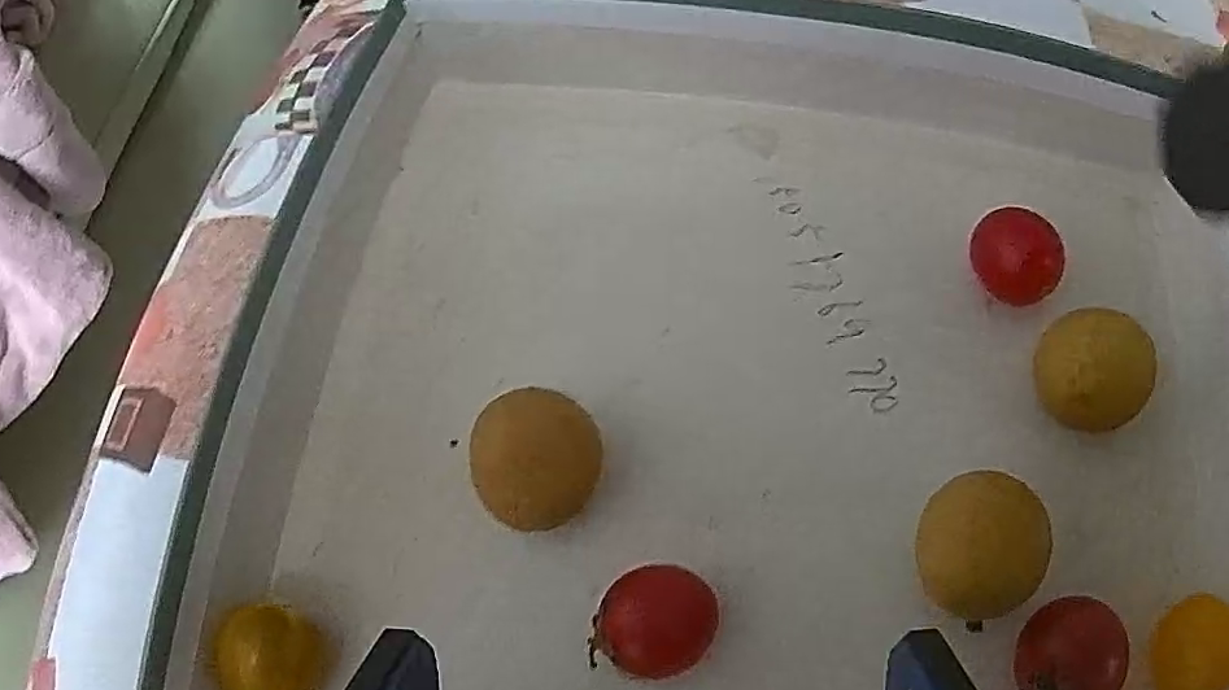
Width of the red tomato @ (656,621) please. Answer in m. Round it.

0.02 m

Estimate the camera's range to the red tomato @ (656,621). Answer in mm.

131 mm

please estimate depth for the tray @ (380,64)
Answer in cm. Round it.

17 cm

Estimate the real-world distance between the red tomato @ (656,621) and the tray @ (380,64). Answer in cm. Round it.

14 cm

